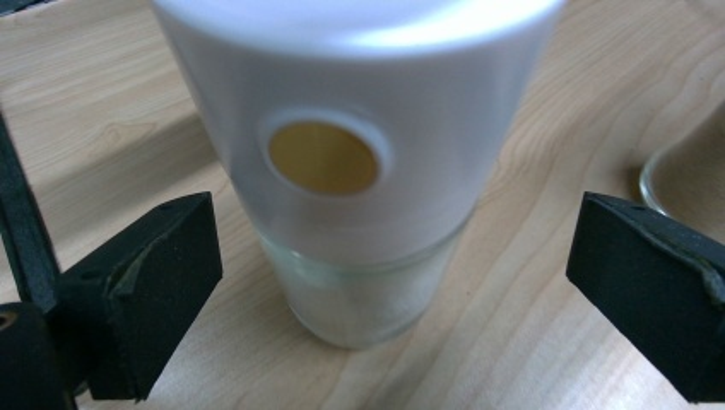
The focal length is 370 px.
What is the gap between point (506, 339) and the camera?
10.4 cm

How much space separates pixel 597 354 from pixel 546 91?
4.53 inches

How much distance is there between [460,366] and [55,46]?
228 millimetres

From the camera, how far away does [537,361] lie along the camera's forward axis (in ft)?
0.330

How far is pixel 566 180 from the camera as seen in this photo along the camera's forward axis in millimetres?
137

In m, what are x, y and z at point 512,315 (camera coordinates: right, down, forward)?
(0.043, 0.032, 0.108)

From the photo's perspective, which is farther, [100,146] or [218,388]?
[100,146]

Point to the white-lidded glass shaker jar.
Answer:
(359,163)

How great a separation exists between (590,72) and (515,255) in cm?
11.6

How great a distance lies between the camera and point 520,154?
0.471ft

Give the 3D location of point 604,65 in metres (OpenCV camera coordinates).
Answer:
(0.118, -0.069, 0.180)

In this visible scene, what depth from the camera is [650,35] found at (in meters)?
0.197

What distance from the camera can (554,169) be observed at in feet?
0.457

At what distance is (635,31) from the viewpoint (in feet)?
0.649

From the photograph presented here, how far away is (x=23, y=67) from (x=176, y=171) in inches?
4.18

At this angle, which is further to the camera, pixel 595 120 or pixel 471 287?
pixel 595 120

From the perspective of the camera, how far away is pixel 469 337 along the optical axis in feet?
0.341

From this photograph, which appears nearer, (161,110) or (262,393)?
(262,393)
